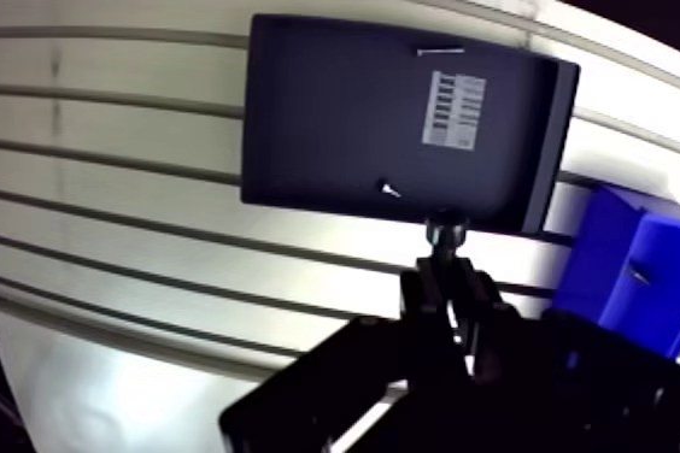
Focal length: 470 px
1. To get to the small pale screw at <387, 188>, must the blue bin at <661, 265> move right or left in the picture?
left
2. If the gripper fingers can only open to 75 mm, is the white label at <455, 107> narrow enough to fit between them? (yes/no)
yes
3. Does the blue bin at <661, 265> lie farther from the camera than the short dark bolt at <446, 229>, or closer to it?
farther
4. Determine if the dark tray at <334, 119> sits right or left of the white label at <455, 107> in the picture.
left
